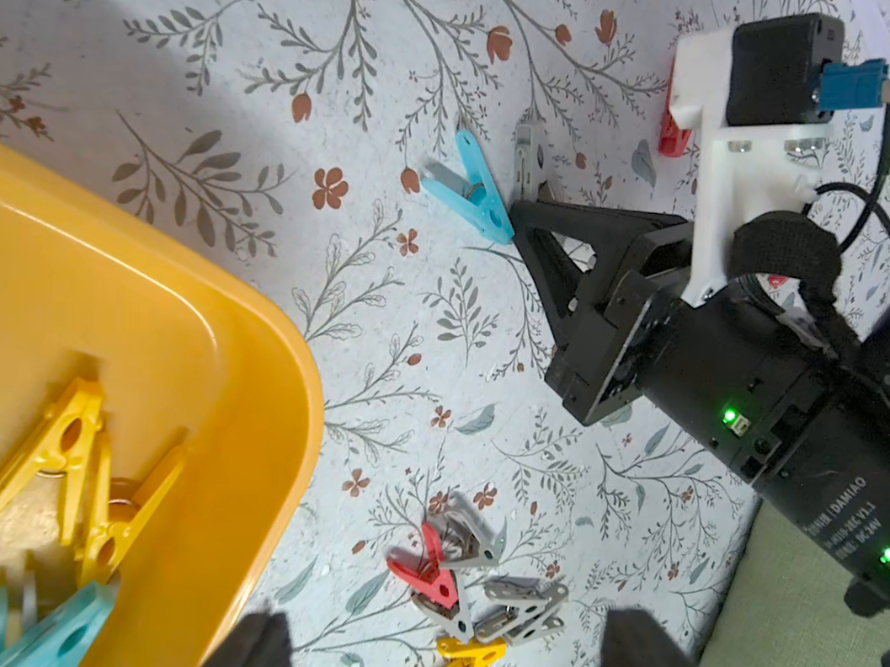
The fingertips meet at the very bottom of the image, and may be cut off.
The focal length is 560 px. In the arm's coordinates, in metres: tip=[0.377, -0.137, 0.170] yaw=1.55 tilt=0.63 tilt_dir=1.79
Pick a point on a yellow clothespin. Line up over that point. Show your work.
Yellow clothespin: pixel (58, 443)
Where the gripper would land: (222, 345)
Offset right in the picture ≈ -0.056 m
Offset up in the picture ≈ -0.018 m
Picture right, in the arm's axes = (cos(yaw), sin(yaw)) = (cos(1.55), sin(1.55)) = (0.021, 1.000)
Picture up, in the arm's axes = (-sin(yaw), cos(yaw)) = (-1.000, 0.021)
Move = offset right · picture right + offset up · picture up = -0.056 · (0.021, 1.000) + (-0.018) · (-1.000, 0.021) = (0.017, -0.056) m
Goal = tip + move = (0.377, -0.137) + (0.017, -0.056) = (0.394, -0.193) m
Length of the move = √(0.017² + (-0.056)²) = 0.059 m
Lined up already (within 0.02 m)? 0.059 ≥ 0.02, so no
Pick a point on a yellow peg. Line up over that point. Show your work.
Yellow peg: pixel (468, 657)
Where the gripper would land: (222, 345)
Offset right in the picture ≈ 0.123 m
Offset up in the picture ≈ -0.230 m
Picture right, in the arm's axes = (cos(yaw), sin(yaw)) = (cos(1.55), sin(1.55)) = (0.021, 1.000)
Picture up, in the arm's axes = (-sin(yaw), cos(yaw)) = (-1.000, 0.021)
Move = offset right · picture right + offset up · picture up = 0.123 · (0.021, 1.000) + (-0.230) · (-1.000, 0.021) = (0.233, 0.118) m
Goal = tip + move = (0.377, -0.137) + (0.233, 0.118) = (0.610, -0.019) m
Length of the move = √(0.233² + 0.118²) = 0.261 m
Lined up already (within 0.02 m)? 0.261 ≥ 0.02, so no
